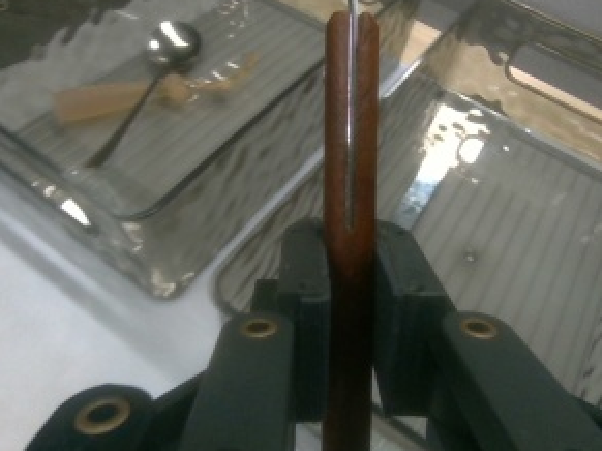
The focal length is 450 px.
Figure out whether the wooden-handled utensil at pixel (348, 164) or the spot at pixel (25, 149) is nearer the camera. the wooden-handled utensil at pixel (348, 164)
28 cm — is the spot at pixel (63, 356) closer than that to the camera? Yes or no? yes
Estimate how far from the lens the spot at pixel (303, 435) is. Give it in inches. around 7.4 in
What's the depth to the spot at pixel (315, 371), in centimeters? around 7.3 cm
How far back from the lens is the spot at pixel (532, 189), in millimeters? around 288 mm
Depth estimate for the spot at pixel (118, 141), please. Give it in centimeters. around 27.0 cm
